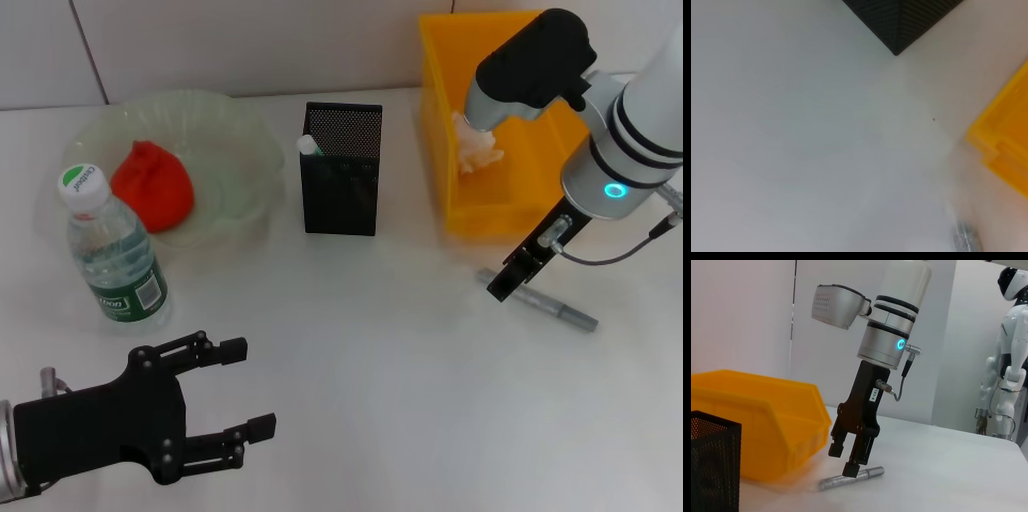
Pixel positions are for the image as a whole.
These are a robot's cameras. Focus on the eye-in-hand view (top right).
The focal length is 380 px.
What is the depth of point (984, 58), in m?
0.245
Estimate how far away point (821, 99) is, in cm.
23.4
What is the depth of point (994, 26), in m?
0.251
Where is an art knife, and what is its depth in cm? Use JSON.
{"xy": [968, 244], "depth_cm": 21.5}
